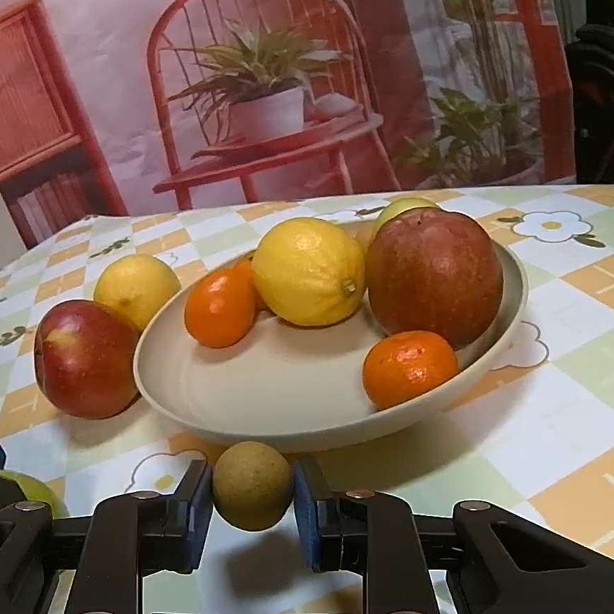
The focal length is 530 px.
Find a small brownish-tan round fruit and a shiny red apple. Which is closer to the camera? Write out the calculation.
Small brownish-tan round fruit: at (252, 495), depth ≈ 12.9 cm
Shiny red apple: at (86, 359), depth ≈ 24.9 cm
Compare the depths: 12.9 < 24.9
Closer: small brownish-tan round fruit
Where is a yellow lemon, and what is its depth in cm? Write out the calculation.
Location: (309, 271)
Edge pixels: (305, 328), (310, 218)
Size in the image = √((310 - 305)² + (328 - 218)²) = 110 px
Real size ≈ 5.4 cm
Depth = focal length · real size / size in the image = 530 · 5.4 / 110 = 26.0 cm
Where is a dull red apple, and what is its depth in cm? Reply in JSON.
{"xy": [432, 285], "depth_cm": 19.8}
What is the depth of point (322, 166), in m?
0.974
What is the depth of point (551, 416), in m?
0.178
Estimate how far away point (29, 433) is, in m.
0.284
